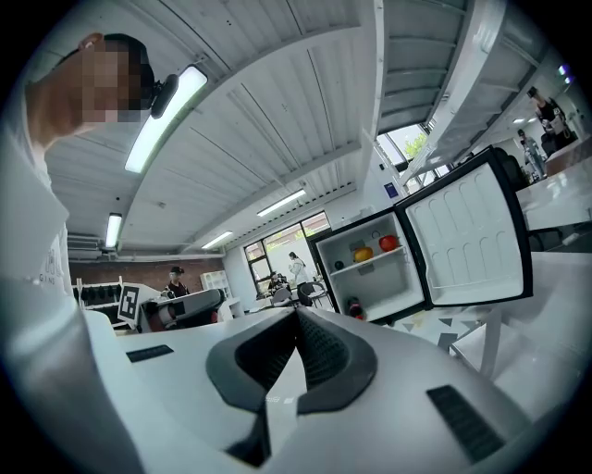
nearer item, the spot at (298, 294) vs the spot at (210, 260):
The spot at (298, 294).
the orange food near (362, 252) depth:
0.60 m.
